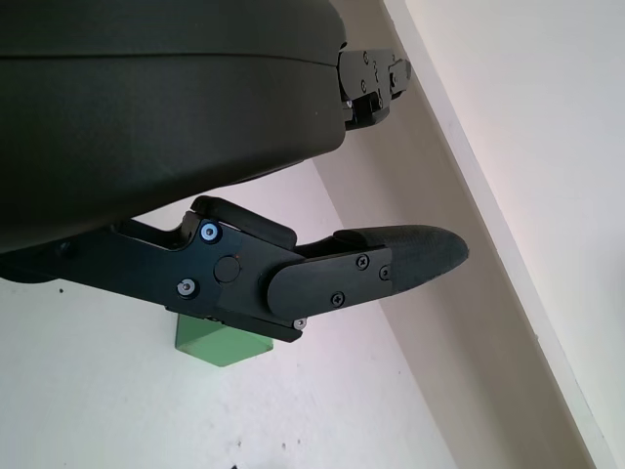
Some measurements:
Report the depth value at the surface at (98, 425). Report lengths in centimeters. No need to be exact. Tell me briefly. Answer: The surface at (98, 425) appears at a camera distance of 19 cm.
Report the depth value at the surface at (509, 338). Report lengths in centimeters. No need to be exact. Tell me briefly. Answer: The surface at (509, 338) appears at a camera distance of 61 cm.
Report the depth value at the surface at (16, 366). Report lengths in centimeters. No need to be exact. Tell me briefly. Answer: The surface at (16, 366) appears at a camera distance of 17 cm.
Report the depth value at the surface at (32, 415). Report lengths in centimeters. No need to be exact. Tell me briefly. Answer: The surface at (32, 415) appears at a camera distance of 17 cm.
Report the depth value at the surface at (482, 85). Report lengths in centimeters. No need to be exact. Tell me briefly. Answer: The surface at (482, 85) appears at a camera distance of 56 cm.
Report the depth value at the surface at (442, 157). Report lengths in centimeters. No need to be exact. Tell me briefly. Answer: The surface at (442, 157) appears at a camera distance of 58 cm.
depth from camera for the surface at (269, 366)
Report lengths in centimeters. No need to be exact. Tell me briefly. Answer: The surface at (269, 366) is at a depth of 32 cm.
